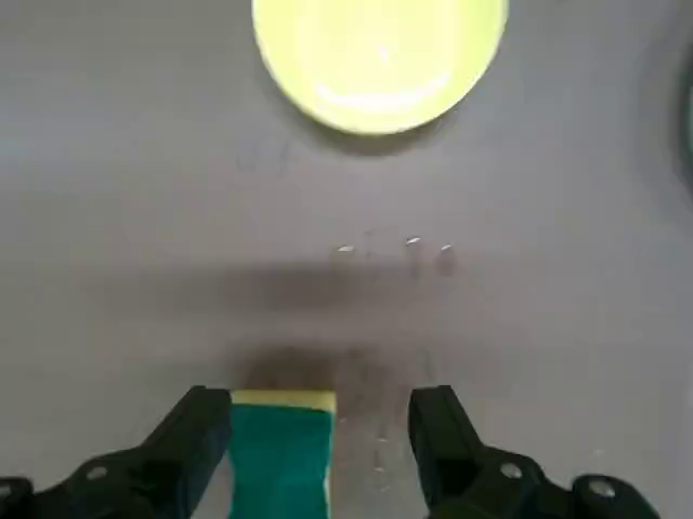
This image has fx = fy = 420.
sponge position in the image	<280, 465>
yellow dish (x, y)	<380, 55>
camera-to-spot at <455, 111> distance (m)	0.247
the spot at <619, 328> depth estimate (m)	0.265
the can near <212, 407> distance from viewpoint (m)	not visible
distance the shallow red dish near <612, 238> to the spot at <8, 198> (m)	no shallow red dish in this image
